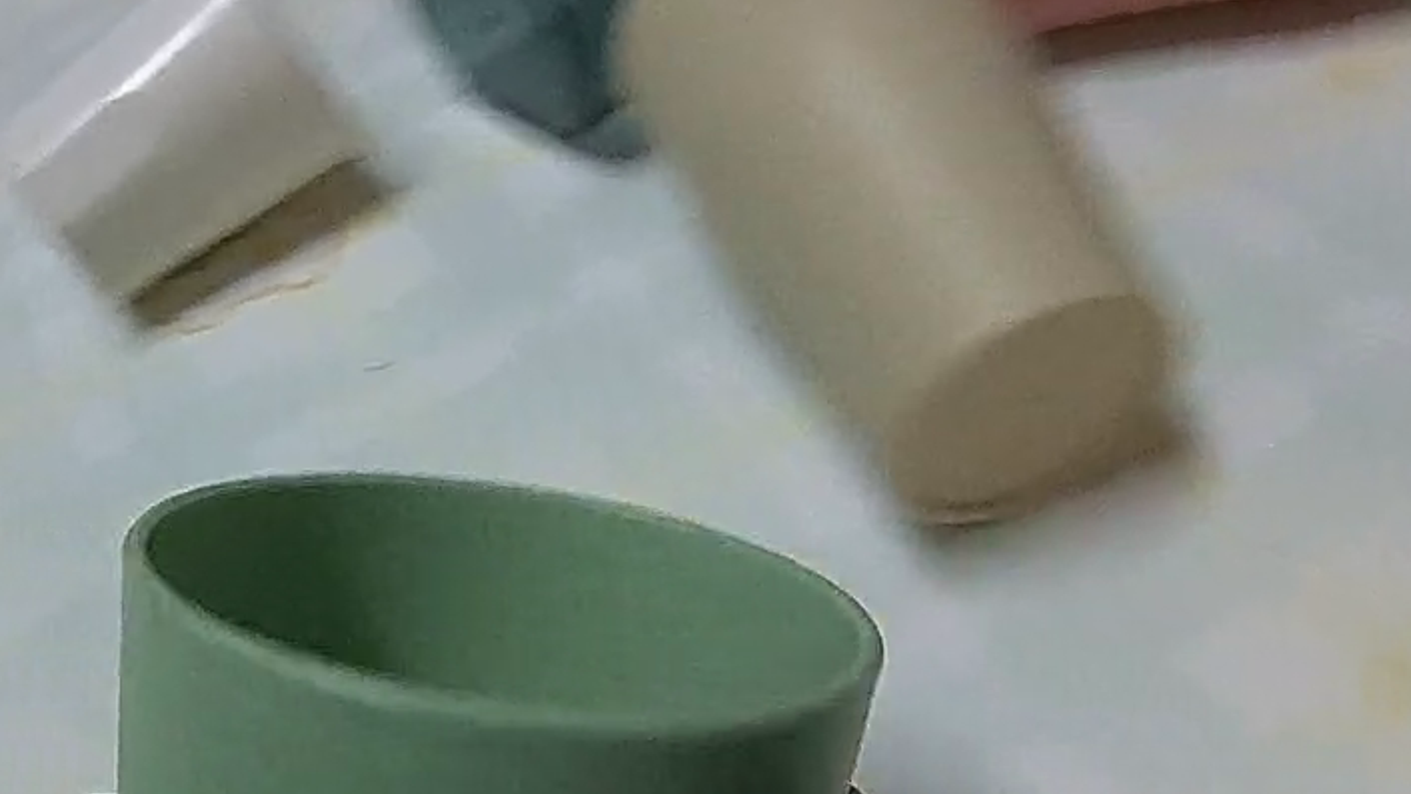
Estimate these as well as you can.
Measured from the camera, the white cup @ (x=190, y=119) is 29.4 cm away.
The span of the white cup @ (x=190, y=119) from edge to edge is 6.3 cm.
From the look of it, the green cup @ (x=478, y=777) is 9.1 cm from the camera.
Between the white cup @ (x=190, y=119) and the green cup @ (x=478, y=777), the distance is 23.1 cm.
